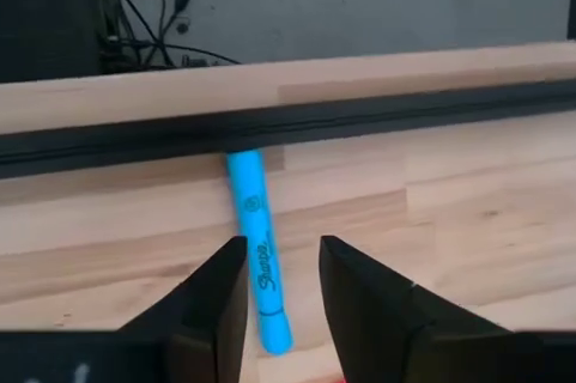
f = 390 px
[request] Could you tell me the side and height adjustment to line the gripper up with the blue marker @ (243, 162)? (Unit: cm)
[reply] 1.4 centimetres left, 0.2 centimetres up
[request] How far ahead of the fingertips is the blue marker, measured along the gripper's pointing direction? (Unit: cm)
[reply] 9.1 centimetres
